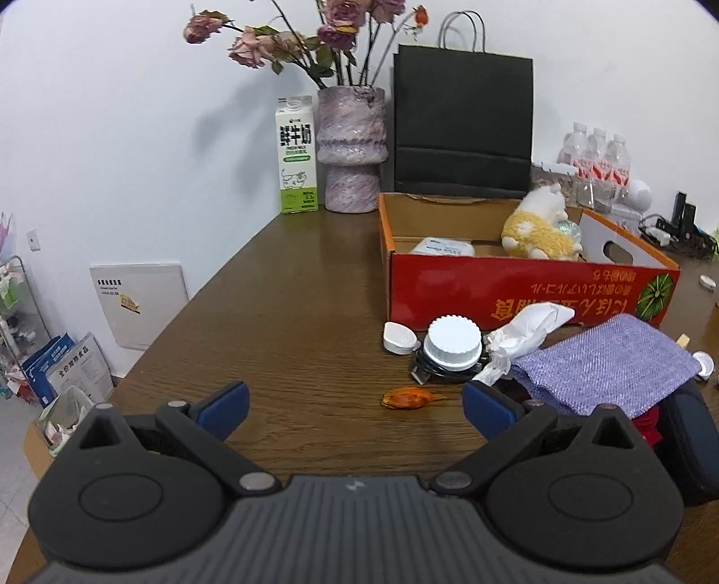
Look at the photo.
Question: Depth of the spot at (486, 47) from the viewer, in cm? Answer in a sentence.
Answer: The depth of the spot at (486, 47) is 51.3 centimeters.

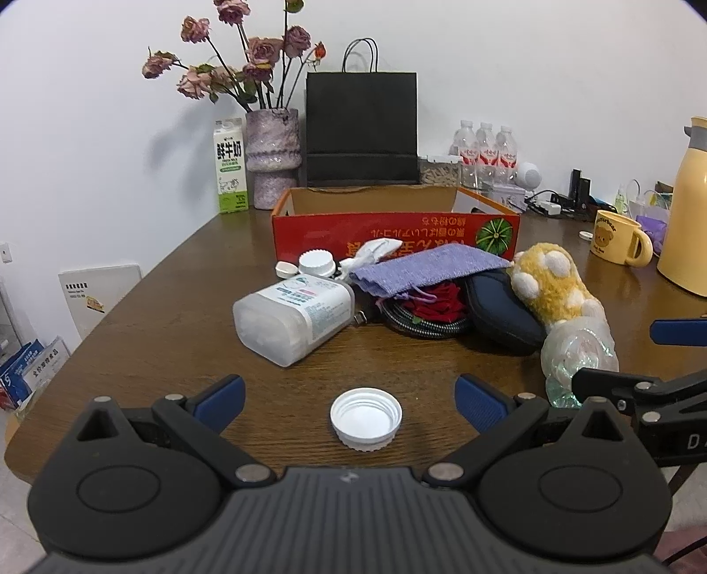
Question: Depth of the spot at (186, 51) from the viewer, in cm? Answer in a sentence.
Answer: The depth of the spot at (186, 51) is 63.0 centimeters.

